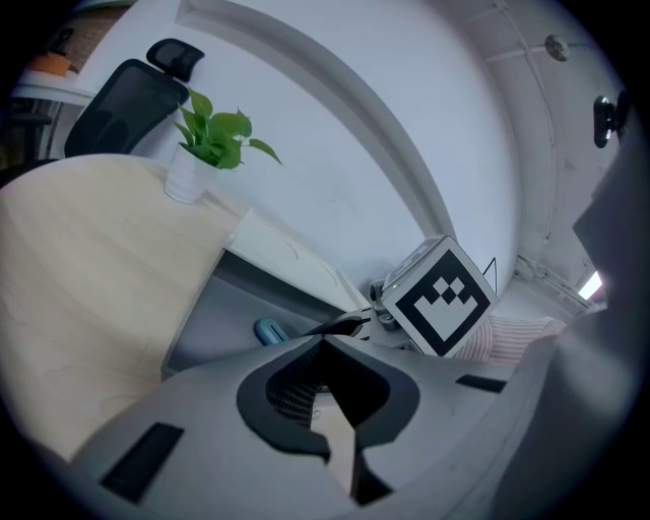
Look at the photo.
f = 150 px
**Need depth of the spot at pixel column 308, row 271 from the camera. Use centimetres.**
25.3 cm

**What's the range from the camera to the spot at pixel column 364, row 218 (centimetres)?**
87.4 cm

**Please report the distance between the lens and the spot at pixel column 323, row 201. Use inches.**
30.7 in

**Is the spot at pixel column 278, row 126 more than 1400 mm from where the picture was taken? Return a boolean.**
false

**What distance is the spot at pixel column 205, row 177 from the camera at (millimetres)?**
238 mm

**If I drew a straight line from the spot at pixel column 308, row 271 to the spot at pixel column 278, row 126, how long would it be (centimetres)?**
73.2 cm

